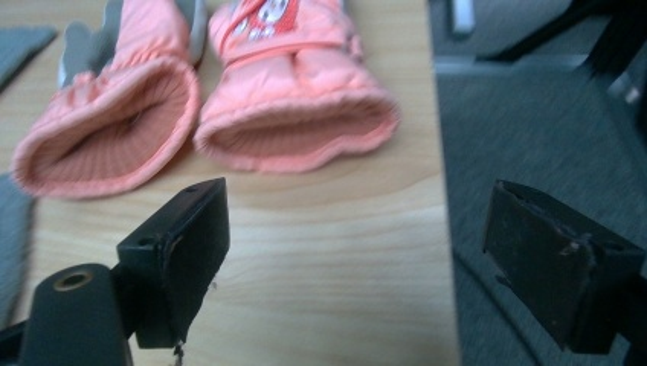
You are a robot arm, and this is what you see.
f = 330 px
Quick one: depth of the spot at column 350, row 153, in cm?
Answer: about 18.5 centimetres
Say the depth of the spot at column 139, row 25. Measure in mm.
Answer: about 205 millimetres
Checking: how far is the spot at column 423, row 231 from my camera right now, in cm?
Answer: about 15.3 centimetres
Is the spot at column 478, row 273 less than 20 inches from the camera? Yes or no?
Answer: no
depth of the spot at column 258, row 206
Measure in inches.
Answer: about 6.8 inches
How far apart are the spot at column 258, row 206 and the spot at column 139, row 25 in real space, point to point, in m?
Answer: about 0.142 metres
